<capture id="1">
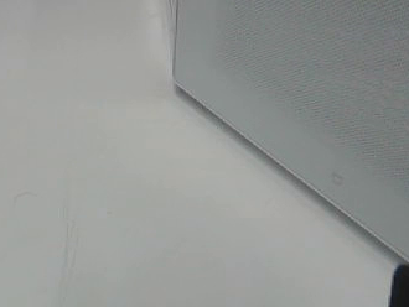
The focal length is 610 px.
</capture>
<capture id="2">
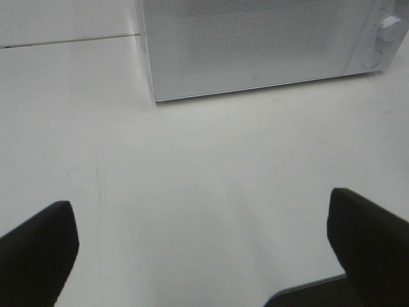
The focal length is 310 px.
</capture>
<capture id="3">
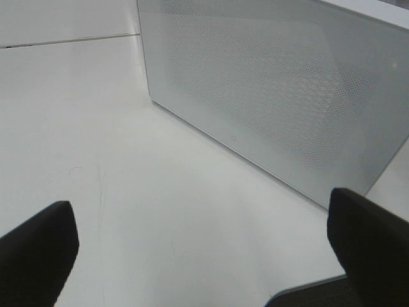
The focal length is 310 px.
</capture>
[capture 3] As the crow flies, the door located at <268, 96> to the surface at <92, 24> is 541 millimeters.
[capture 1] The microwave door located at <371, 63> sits 374 millimeters from the camera.
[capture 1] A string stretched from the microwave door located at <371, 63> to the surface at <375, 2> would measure 37 millimeters.
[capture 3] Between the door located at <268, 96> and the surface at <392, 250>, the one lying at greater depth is the door located at <268, 96>.
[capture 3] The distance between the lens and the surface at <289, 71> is 313 millimeters.
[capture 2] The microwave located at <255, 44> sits 494 millimeters from the camera.
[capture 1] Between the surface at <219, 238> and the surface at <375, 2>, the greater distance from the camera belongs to the surface at <219, 238>.
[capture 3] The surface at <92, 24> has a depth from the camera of 726 millimeters.
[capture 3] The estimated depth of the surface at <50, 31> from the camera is 702 millimeters.
